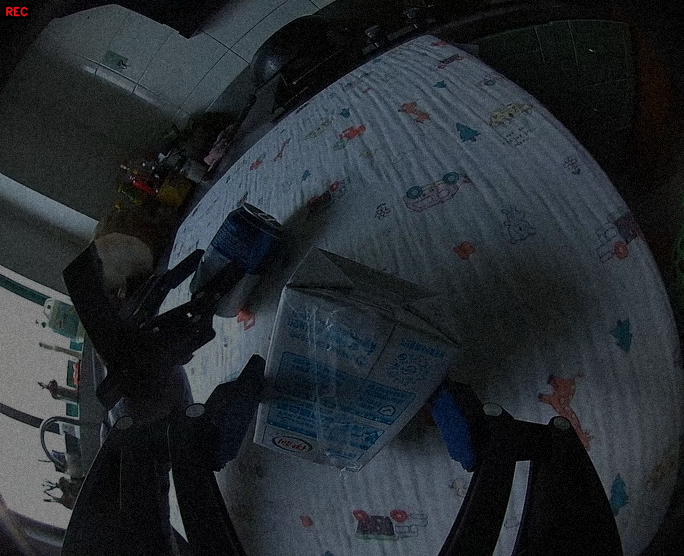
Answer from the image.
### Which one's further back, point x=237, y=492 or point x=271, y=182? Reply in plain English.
Point x=271, y=182, I'd say.

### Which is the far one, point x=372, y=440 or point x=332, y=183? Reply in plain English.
Point x=332, y=183 sits farther back.

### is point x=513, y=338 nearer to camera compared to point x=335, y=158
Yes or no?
Yes.

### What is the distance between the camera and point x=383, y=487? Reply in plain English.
Depth: 13.6 centimeters.

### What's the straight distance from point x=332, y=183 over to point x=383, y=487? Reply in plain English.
The distance is about 27.1 centimeters.

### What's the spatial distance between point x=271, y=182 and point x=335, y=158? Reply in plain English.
That's roughly 12.1 centimeters.

